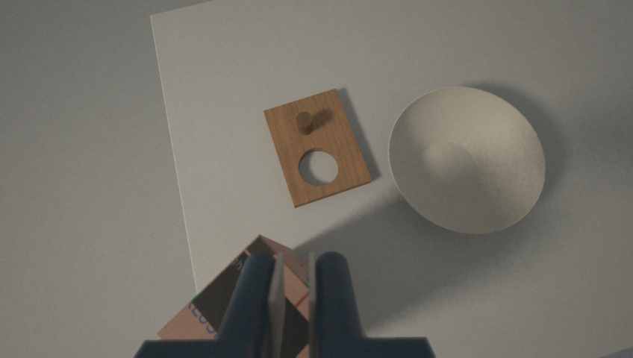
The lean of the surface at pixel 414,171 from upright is 53°.
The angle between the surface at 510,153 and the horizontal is 44°.
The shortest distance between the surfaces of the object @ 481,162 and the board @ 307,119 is 0.028 meters.
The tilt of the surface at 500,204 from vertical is 45°.
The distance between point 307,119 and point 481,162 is 0.193 meters.
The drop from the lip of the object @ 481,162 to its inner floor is 0.043 meters.
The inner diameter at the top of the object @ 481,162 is 0.145 meters.
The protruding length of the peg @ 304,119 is 0.022 meters.
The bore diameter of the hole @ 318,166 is 0.043 meters.
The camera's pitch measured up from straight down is 15°.
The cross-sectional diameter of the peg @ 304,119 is 0.017 meters.
